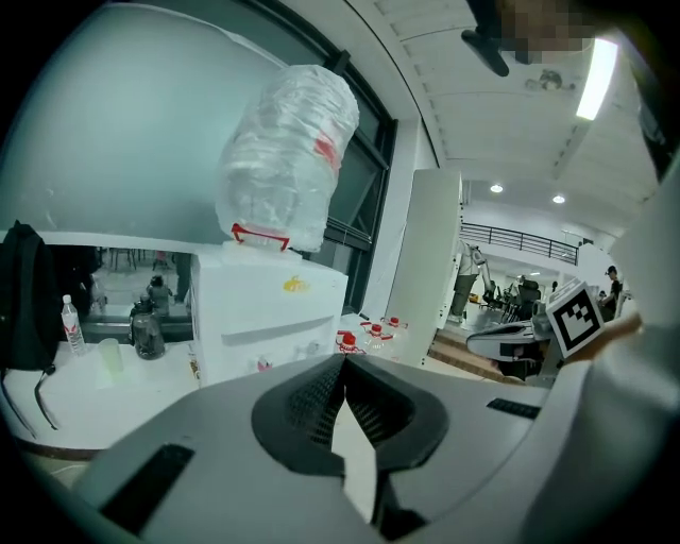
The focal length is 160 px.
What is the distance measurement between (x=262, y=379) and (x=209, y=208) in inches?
33.39

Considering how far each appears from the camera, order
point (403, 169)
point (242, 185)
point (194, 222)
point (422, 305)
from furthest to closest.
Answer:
1. point (403, 169)
2. point (422, 305)
3. point (194, 222)
4. point (242, 185)

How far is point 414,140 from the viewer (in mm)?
1262

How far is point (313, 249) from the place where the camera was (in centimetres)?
33.4

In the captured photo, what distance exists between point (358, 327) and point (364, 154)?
1456mm

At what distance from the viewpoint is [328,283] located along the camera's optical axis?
32.9 cm

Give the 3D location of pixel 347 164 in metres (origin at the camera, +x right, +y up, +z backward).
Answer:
(0.066, 0.918, -1.191)

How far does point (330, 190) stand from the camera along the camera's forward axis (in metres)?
0.328

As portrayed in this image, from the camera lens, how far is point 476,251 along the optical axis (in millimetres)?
2119

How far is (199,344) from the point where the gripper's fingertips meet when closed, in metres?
0.223

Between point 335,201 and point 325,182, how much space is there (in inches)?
39.65

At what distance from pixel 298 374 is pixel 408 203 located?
152.9cm

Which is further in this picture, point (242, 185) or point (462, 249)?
point (462, 249)

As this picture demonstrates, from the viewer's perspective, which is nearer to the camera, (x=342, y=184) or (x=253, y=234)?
(x=253, y=234)

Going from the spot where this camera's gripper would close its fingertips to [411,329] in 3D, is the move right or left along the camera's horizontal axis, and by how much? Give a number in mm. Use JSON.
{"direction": "right", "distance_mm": 574}

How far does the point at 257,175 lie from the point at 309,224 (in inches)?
4.96

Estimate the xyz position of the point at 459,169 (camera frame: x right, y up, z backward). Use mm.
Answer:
(1900, 1662, -1939)

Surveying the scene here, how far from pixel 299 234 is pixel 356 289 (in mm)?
1312

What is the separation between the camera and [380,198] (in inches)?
56.48

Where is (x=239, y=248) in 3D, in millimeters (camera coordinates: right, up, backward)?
(-182, 46, -262)

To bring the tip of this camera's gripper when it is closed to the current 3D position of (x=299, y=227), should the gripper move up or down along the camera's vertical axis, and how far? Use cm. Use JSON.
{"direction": "up", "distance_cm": 13.7}

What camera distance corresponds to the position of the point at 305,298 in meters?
0.286

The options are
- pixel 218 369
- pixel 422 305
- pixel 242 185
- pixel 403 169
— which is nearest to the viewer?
pixel 218 369

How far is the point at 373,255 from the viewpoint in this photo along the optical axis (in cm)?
148.0

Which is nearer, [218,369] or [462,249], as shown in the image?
[218,369]

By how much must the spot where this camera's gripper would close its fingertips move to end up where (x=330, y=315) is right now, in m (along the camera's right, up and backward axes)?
(-0.029, -0.041, -0.249)

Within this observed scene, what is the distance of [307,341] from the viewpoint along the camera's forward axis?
0.364 metres
